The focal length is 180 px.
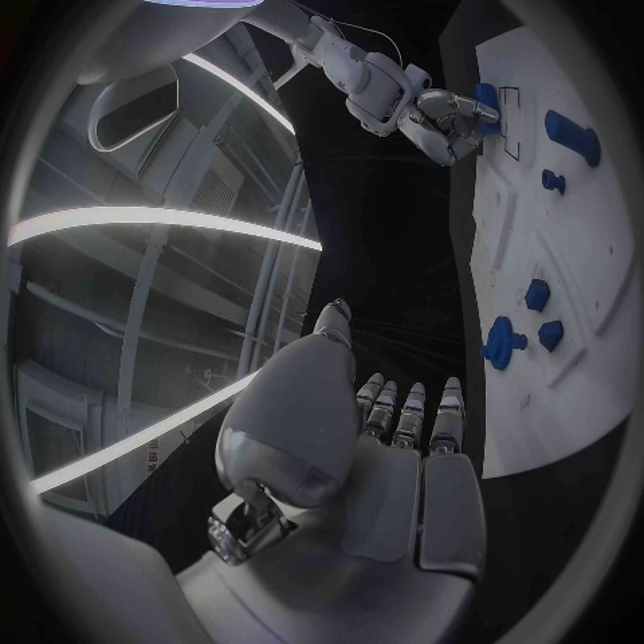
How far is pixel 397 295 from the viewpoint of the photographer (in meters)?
1.211

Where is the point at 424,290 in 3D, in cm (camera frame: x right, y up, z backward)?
(65.7, 17.0, -108.2)

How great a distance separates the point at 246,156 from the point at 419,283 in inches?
112.86

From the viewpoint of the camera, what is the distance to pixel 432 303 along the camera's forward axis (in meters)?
1.019

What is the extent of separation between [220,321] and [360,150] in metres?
2.245

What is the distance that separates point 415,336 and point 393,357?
17.2 centimetres

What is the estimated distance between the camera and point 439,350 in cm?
87.5

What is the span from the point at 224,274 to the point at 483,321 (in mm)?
2526

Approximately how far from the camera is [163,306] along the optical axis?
5.248 feet

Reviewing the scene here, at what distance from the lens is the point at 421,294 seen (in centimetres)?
109.0

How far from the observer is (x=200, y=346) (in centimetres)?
202.3

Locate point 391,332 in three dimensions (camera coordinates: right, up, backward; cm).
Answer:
(42.6, -4.8, -112.1)

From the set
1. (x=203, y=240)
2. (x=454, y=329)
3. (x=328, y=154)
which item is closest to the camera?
(x=454, y=329)

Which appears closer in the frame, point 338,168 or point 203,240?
point 338,168

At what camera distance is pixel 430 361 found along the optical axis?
34.23 inches

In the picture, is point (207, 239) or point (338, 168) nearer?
point (338, 168)

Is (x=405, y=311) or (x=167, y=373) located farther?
(x=167, y=373)

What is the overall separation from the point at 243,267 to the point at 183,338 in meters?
1.110

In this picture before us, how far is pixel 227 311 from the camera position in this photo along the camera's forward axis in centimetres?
218.2

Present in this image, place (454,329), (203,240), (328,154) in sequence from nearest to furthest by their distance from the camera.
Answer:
(454,329) → (328,154) → (203,240)

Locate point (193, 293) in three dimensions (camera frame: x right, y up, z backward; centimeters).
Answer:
(-155.3, 28.0, -180.6)

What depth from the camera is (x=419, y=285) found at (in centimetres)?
111.5

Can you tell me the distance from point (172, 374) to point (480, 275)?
2750mm
